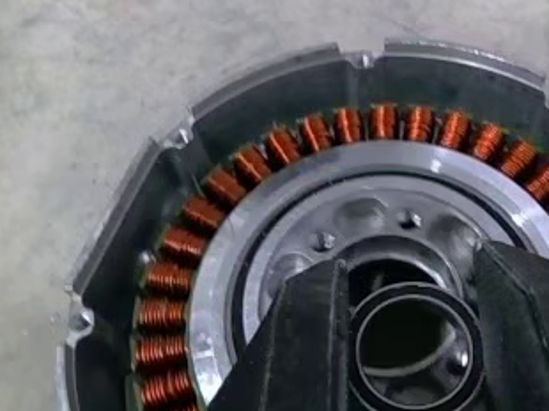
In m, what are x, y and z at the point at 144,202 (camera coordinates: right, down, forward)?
(-0.020, 0.000, 0.113)

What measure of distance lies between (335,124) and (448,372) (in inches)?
1.78

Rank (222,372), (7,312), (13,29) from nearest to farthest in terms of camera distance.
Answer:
1. (222,372)
2. (7,312)
3. (13,29)

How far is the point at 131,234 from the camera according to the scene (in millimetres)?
111

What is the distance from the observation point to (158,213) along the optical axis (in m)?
0.115

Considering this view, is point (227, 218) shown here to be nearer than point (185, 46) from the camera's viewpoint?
Yes

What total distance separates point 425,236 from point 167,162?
43mm

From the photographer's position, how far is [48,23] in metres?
0.166

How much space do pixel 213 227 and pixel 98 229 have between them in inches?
0.67

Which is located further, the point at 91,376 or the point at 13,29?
the point at 13,29

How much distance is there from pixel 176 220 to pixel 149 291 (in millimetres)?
13

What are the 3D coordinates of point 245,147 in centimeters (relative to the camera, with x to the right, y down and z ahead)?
(-0.5, -1.0, 12.3)

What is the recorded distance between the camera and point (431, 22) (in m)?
0.155

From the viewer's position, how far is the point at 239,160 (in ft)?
0.370

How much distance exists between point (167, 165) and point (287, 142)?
0.065 ft

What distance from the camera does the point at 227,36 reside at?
15.9 centimetres

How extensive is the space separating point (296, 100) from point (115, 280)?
0.143 ft

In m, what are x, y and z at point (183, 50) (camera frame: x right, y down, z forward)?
(-0.020, -0.034, 0.157)

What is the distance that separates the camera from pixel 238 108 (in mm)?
120

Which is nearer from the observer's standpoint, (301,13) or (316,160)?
(316,160)

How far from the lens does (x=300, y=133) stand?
116 millimetres

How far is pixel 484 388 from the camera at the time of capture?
0.289 feet

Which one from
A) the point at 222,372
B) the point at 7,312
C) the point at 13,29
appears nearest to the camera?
the point at 222,372
